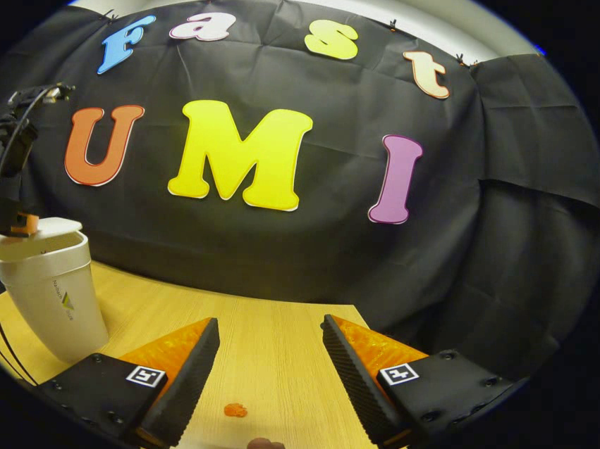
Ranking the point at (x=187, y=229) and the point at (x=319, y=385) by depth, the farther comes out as the point at (x=187, y=229).
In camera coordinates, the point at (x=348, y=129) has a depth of 534 mm.
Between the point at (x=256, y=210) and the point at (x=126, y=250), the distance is 387 mm.
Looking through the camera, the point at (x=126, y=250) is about 477 mm away.
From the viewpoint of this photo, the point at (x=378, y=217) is 596 mm away.
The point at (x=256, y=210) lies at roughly 524 mm from the camera.
